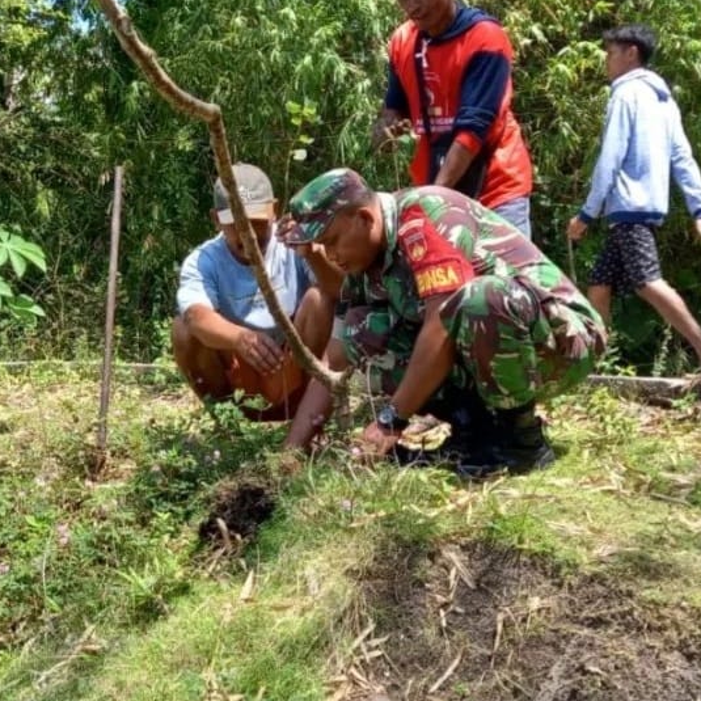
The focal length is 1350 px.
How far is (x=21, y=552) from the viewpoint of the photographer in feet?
14.7

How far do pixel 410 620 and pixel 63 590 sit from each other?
1296mm

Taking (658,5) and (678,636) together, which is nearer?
(678,636)

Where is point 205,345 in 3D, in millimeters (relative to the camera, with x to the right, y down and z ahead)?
(-516, -18, 4776)

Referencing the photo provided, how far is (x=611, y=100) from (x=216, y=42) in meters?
2.78

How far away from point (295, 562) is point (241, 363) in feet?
3.62

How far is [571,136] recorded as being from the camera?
717 centimetres

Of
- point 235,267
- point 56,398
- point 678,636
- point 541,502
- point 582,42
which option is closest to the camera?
point 678,636

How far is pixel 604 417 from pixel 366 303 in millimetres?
999

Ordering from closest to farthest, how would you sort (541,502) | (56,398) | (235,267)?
(541,502) → (235,267) → (56,398)

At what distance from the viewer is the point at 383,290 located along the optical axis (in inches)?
165

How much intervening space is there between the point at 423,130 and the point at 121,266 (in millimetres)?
3865

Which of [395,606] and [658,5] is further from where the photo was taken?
[658,5]

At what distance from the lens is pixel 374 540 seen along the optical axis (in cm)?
372

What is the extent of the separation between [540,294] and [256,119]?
12.9 ft

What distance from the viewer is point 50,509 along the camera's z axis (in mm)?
4717

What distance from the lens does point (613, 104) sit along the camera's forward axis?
5683mm

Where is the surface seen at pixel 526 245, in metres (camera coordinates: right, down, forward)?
(0.54, -0.33, 4.28)

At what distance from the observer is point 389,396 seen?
430cm

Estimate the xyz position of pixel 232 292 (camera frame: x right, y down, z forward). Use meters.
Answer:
(-0.43, -0.21, 4.93)

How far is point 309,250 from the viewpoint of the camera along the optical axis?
4.31m

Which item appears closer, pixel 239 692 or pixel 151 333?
pixel 239 692

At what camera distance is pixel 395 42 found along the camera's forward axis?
16.7 feet
